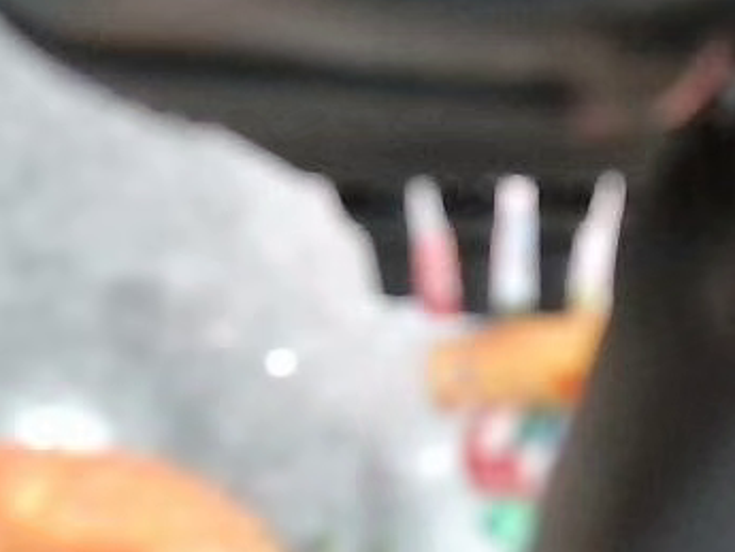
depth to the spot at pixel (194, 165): 29.6in
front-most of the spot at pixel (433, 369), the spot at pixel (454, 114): the spot at pixel (454, 114)
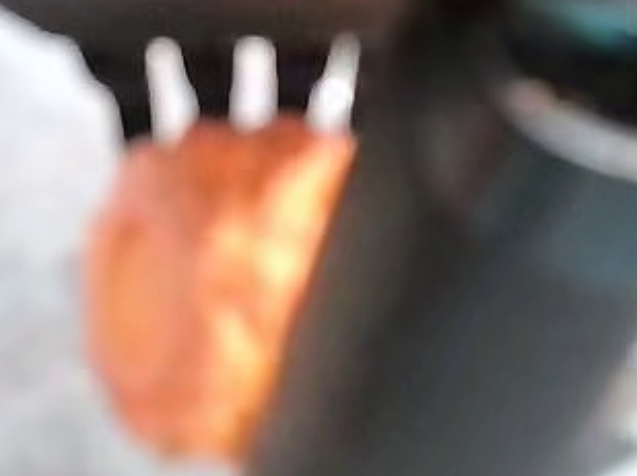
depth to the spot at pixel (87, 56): 4.5in
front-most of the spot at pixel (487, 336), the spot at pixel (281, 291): the spot at pixel (487, 336)
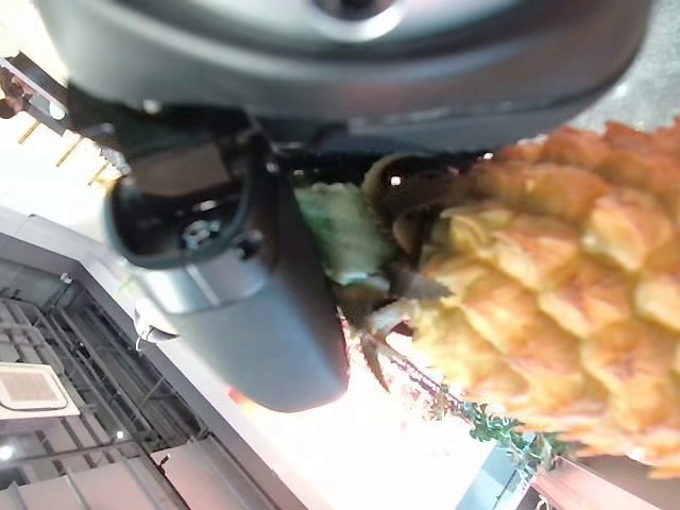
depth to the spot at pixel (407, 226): 3.5in
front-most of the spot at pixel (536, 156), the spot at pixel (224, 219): the spot at pixel (224, 219)
